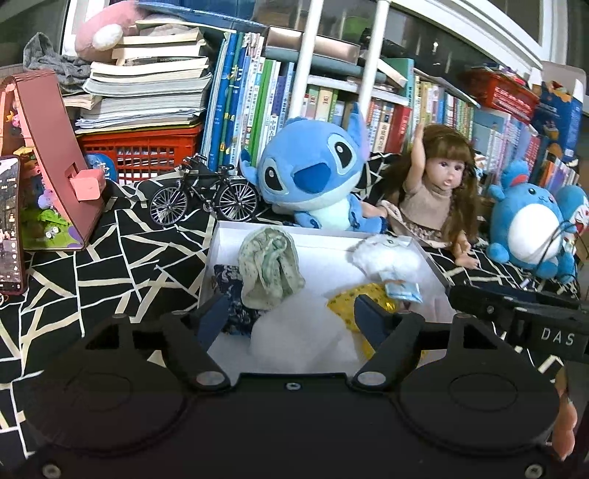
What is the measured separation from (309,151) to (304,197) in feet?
0.200

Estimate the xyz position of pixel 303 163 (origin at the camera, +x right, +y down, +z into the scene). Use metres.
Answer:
(0.014, -0.086, 0.332)

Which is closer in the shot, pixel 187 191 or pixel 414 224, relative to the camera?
pixel 187 191

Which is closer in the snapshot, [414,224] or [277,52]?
[277,52]

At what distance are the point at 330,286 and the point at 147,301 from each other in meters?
0.212

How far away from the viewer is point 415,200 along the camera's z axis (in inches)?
17.74

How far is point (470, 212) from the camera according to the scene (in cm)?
42.3

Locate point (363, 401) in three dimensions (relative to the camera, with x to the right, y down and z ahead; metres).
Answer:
(0.015, 0.036, 0.049)

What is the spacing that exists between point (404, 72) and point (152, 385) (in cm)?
58.2

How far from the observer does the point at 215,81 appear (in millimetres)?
366

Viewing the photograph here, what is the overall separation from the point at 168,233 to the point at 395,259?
0.322m

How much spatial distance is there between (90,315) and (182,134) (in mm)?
276

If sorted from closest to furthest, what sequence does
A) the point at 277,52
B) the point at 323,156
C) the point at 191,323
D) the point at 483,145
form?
the point at 191,323
the point at 323,156
the point at 277,52
the point at 483,145

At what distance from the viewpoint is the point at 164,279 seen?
11.50 inches

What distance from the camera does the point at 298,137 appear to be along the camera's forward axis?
0.341m

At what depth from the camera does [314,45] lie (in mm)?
368

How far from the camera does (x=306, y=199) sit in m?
0.362

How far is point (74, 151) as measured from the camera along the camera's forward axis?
29.7cm

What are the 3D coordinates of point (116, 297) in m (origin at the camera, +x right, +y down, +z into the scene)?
(-0.191, 0.069, 0.249)

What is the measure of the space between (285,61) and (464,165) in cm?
34.9

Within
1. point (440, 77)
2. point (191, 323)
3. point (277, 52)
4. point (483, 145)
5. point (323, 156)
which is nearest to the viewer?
point (191, 323)

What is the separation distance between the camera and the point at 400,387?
5.2cm

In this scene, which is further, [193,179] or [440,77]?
[440,77]
